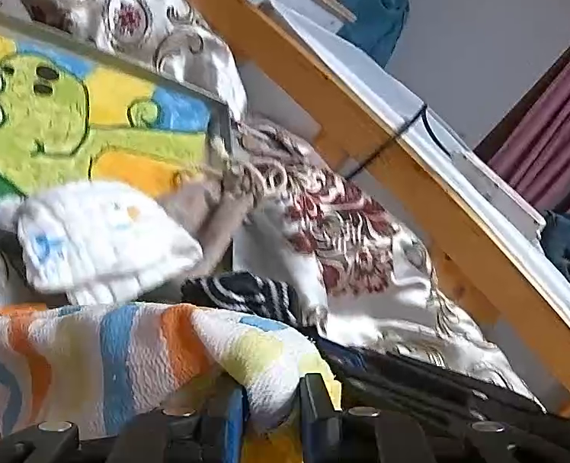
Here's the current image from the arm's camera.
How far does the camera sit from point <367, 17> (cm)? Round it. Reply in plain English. The depth is 263 centimetres.
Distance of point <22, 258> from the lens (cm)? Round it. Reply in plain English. The depth is 38 centimetres.
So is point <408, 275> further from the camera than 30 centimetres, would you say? Yes
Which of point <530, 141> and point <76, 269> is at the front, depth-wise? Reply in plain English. The nearer one is point <76, 269>.
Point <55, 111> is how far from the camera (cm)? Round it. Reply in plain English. Approximately 50 centimetres.
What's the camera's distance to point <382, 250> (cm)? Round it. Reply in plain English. Close to 57 centimetres.
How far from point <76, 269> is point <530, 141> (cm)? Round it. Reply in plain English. Just about 287 centimetres.
